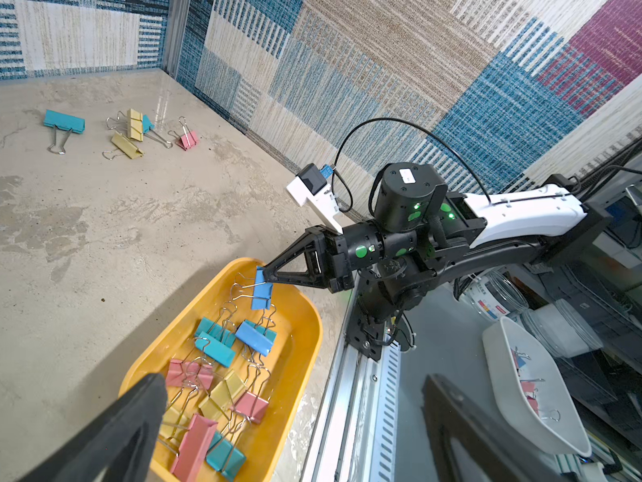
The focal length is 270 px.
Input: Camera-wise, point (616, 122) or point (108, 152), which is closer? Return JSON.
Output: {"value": "point (108, 152)"}
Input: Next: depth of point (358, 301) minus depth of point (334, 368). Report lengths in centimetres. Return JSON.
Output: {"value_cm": 10.9}
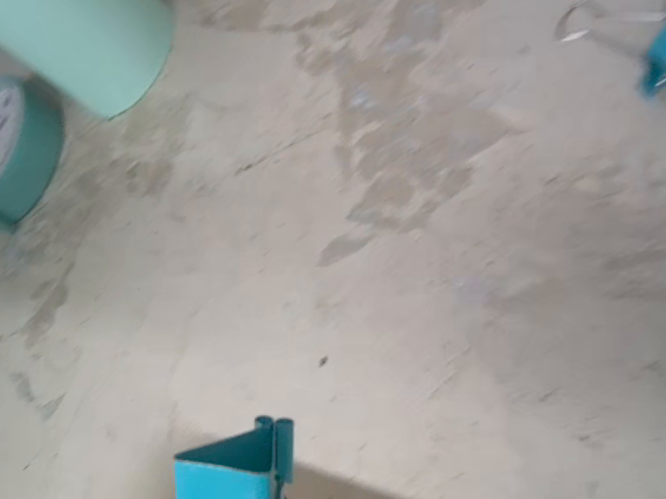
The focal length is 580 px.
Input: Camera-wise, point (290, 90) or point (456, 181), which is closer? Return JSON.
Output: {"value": "point (456, 181)"}
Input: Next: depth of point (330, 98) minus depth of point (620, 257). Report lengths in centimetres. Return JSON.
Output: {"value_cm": 11.1}
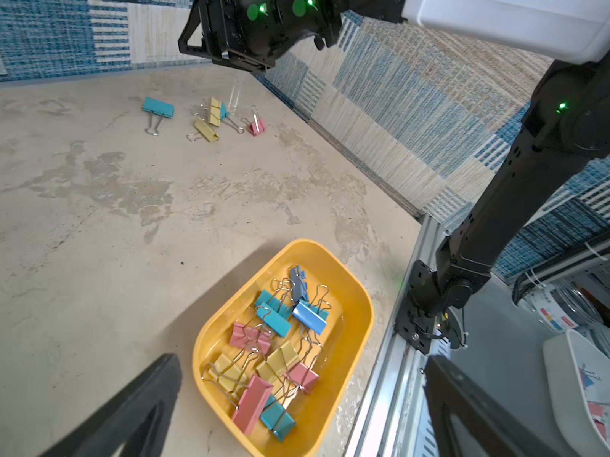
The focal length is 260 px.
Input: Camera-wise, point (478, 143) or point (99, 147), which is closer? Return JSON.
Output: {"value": "point (99, 147)"}
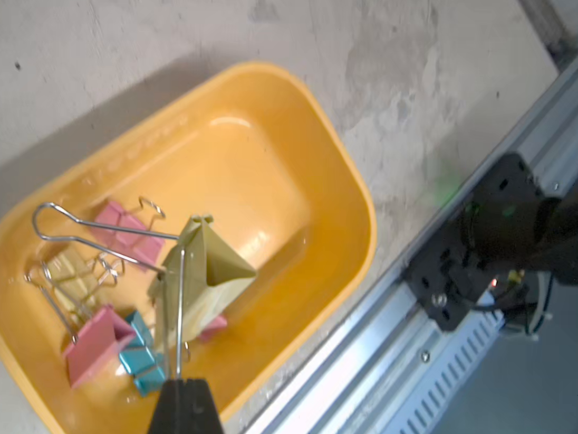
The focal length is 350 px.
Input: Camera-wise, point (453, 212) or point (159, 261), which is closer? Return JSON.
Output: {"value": "point (159, 261)"}
